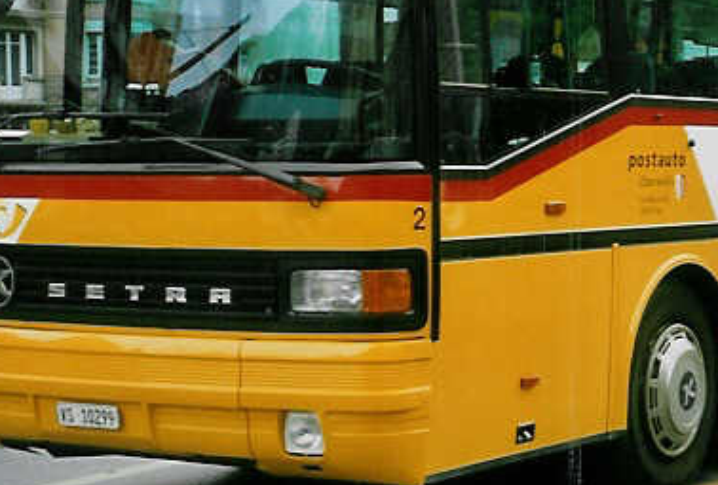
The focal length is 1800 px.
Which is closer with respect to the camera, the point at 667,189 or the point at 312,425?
the point at 312,425

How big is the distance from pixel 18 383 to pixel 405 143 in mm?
1895

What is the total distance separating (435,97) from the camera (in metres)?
6.99

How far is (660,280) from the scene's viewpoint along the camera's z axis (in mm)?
8509

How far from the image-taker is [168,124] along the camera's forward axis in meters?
7.13

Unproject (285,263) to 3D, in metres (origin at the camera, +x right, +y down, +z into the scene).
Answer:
(-0.28, 0.08, 6.90)

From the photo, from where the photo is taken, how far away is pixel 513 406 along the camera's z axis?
7.47 metres

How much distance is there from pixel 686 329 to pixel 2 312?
330 centimetres

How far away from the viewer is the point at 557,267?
778 centimetres

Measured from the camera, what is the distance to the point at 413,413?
22.5 feet

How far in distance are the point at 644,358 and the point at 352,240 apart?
87.6 inches

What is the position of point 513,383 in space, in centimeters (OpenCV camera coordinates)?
(64, 58, 746)

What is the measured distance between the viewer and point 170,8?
23.6 feet

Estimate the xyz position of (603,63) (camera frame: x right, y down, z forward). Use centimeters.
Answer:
(112, -82, 820)

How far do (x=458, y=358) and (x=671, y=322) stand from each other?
195cm

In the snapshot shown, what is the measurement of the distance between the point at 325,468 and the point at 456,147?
1.36 metres

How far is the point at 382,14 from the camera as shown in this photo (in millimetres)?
6928

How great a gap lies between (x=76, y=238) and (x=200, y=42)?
3.18 ft

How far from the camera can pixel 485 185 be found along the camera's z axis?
729cm

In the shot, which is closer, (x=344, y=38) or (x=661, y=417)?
(x=344, y=38)
